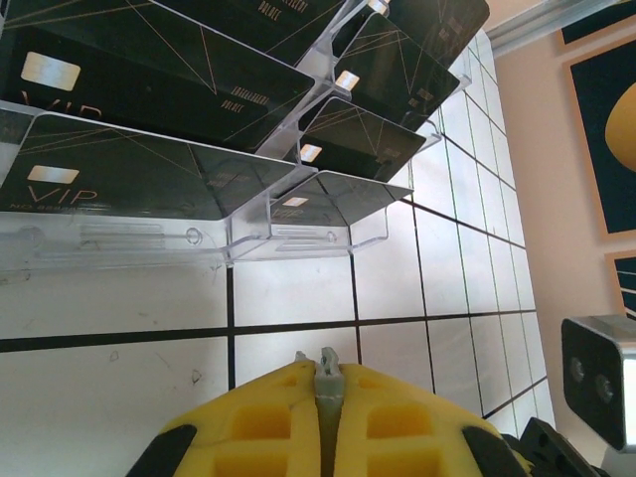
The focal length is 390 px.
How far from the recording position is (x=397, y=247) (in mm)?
314

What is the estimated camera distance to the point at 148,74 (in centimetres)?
10.7

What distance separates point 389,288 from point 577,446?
20.90 inches

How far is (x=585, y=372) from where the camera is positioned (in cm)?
15.2

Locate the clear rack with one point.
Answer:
[298,233]

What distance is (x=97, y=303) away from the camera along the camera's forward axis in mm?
140

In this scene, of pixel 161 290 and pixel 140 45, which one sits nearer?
pixel 140 45

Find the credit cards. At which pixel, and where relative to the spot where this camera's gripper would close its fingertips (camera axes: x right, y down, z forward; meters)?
[148,85], offset (-0.049, -0.078, 0.017)

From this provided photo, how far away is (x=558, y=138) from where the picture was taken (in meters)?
0.69

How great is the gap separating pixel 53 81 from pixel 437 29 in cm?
16.0

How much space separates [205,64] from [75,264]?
8.3 centimetres

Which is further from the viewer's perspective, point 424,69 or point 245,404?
point 424,69

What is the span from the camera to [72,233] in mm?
138

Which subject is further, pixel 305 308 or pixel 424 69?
pixel 305 308

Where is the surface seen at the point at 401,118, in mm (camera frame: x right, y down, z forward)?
(44, -63, 202)

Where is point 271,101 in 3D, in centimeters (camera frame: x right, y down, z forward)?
(-1.5, -4.9, 13.7)

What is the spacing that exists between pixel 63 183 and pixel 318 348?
0.503 ft

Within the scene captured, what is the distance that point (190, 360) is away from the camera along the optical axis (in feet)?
0.54

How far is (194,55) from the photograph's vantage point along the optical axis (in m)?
0.11
